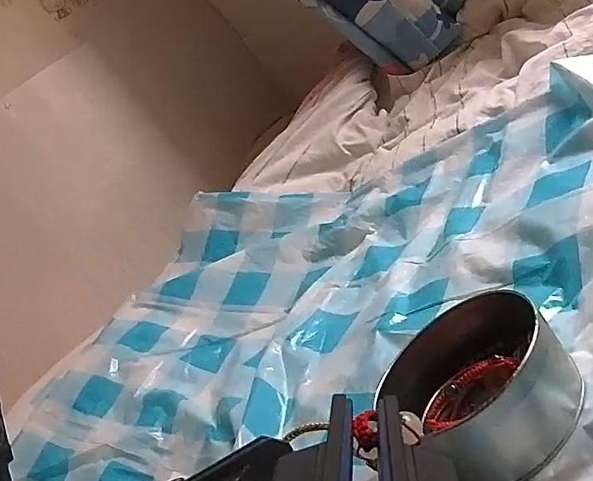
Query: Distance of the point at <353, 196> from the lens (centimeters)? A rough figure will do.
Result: Approximately 73 centimeters.
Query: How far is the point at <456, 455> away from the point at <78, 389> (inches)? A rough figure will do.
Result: It comes to 21 inches.
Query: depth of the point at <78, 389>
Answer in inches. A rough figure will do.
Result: Looks like 23 inches.
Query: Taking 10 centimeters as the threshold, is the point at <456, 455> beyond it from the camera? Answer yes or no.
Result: Yes.
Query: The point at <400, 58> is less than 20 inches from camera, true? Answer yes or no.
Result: No.
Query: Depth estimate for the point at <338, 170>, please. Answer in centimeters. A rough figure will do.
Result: It's roughly 83 centimeters from the lens.
